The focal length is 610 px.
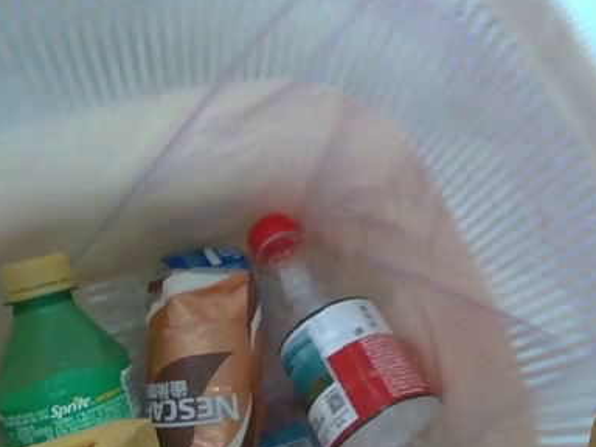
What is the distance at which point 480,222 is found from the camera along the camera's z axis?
242 millimetres

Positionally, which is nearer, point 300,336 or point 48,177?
point 48,177

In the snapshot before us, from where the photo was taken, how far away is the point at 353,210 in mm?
337

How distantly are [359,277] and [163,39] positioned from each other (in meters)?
0.173

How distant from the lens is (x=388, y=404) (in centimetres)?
28.7

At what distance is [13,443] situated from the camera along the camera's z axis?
0.281 meters

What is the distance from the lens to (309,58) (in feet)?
0.820

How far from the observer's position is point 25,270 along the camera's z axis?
294 millimetres

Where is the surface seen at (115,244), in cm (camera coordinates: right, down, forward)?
(-9.8, 1.1, 34.3)

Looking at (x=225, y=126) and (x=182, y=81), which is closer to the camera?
(x=182, y=81)

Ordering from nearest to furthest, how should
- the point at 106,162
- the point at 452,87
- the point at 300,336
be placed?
the point at 452,87
the point at 106,162
the point at 300,336

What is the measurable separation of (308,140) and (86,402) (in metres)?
0.157

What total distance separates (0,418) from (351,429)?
157 mm

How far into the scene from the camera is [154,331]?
1.027ft

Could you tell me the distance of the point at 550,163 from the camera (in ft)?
0.648

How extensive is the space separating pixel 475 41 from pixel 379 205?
12.0cm

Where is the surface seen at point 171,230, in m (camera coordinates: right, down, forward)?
(-0.071, 0.004, 0.357)

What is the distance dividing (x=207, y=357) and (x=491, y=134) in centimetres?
17.0

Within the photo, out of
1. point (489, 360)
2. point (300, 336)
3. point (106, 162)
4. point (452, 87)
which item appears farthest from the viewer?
point (300, 336)

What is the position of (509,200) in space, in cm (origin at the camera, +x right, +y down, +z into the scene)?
(7.9, -0.8, 22.2)

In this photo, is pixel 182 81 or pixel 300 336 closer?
pixel 182 81

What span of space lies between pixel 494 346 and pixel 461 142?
8.7 centimetres

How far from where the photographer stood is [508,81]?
20.3 cm
